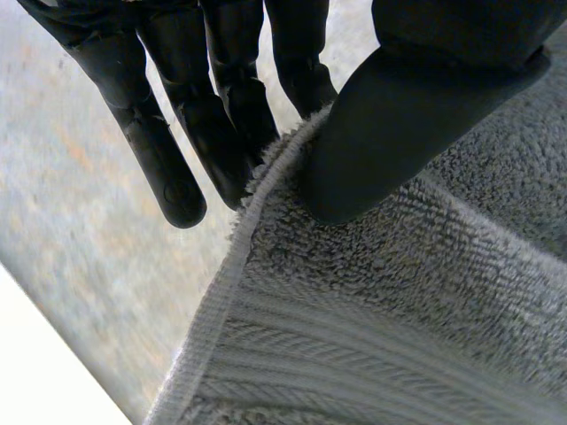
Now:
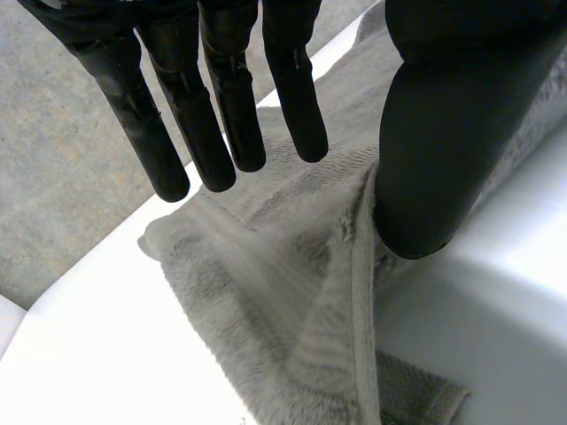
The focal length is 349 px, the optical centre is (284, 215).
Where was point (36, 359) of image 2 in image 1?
out of view
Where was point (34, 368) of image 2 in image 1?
out of view
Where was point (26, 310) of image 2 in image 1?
out of view
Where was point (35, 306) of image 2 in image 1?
out of view
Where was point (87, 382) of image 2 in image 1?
out of view
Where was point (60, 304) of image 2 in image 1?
out of view
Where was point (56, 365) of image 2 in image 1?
out of view
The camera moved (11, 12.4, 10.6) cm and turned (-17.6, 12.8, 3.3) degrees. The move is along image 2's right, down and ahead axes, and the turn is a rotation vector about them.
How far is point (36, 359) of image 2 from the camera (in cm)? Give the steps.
Same point in image 1: out of view, so can't triangulate
Estimated depth ~ 42.6 cm
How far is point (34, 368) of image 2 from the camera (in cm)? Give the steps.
Same point in image 1: out of view, so can't triangulate
Estimated depth ~ 40.8 cm
